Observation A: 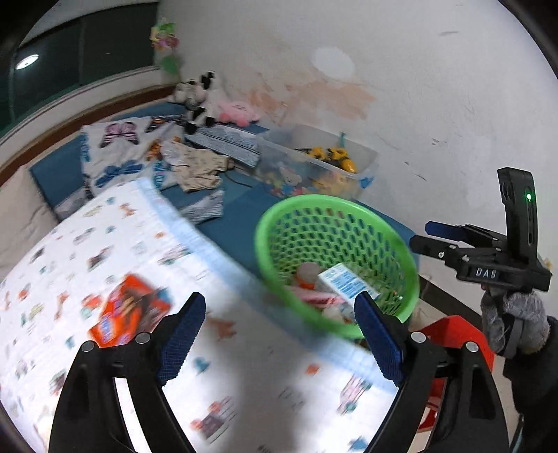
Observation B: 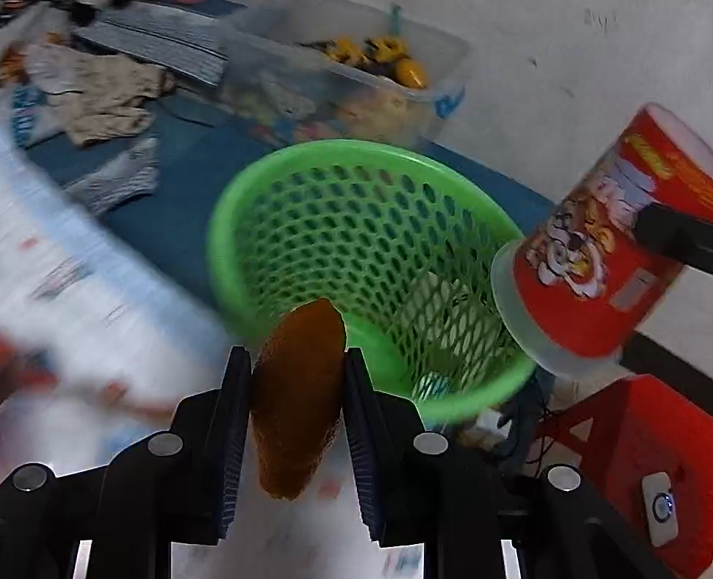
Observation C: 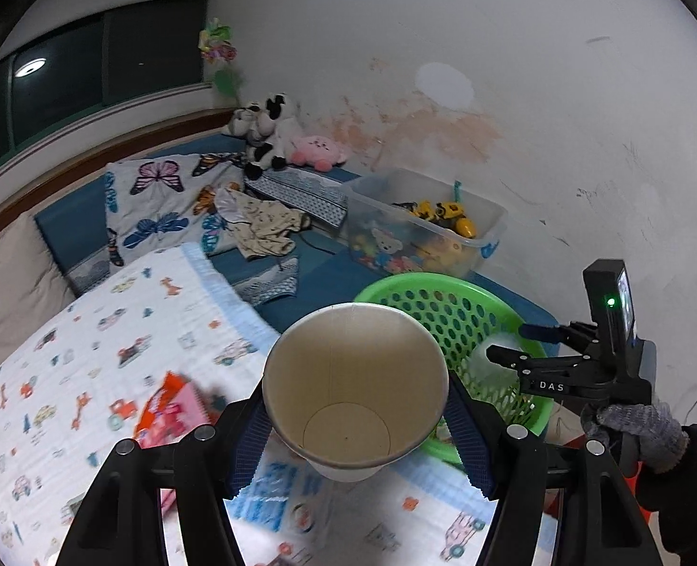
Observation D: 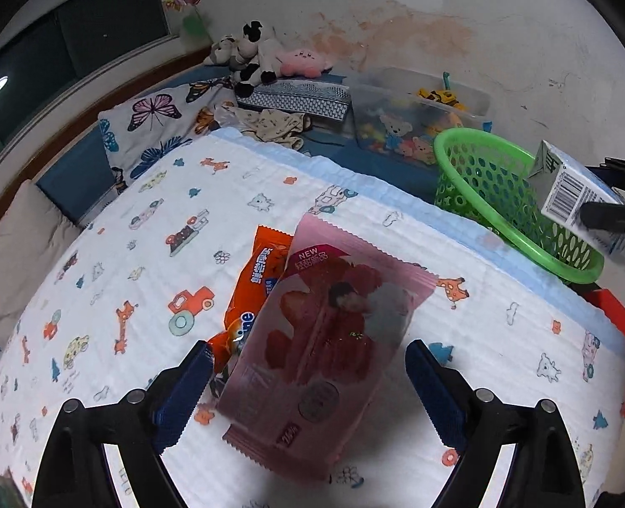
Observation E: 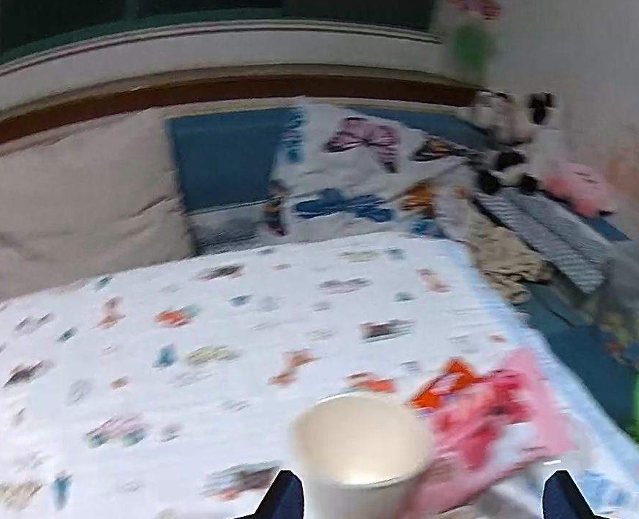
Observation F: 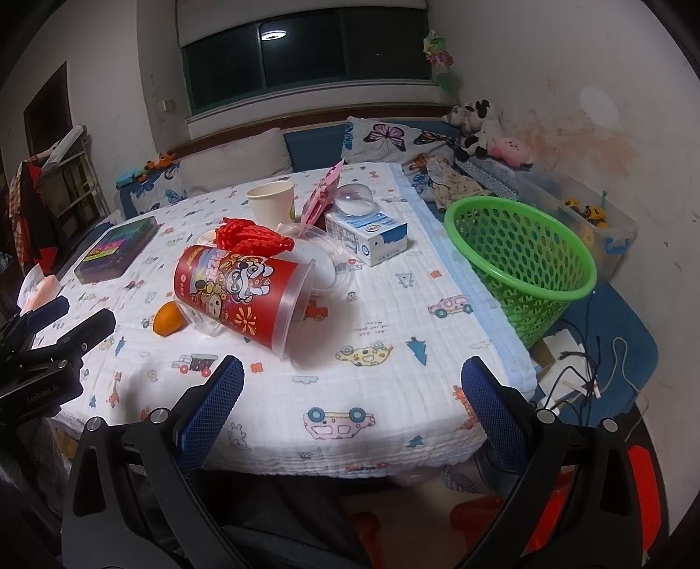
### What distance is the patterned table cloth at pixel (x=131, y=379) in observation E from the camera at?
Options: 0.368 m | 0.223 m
0.368 m

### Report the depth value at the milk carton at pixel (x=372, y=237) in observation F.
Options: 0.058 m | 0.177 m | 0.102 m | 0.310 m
0.310 m

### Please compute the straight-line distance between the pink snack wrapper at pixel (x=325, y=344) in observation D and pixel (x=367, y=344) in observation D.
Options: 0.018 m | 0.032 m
0.018 m

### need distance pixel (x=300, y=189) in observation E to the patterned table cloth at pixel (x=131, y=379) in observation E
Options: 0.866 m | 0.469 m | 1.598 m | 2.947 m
0.866 m

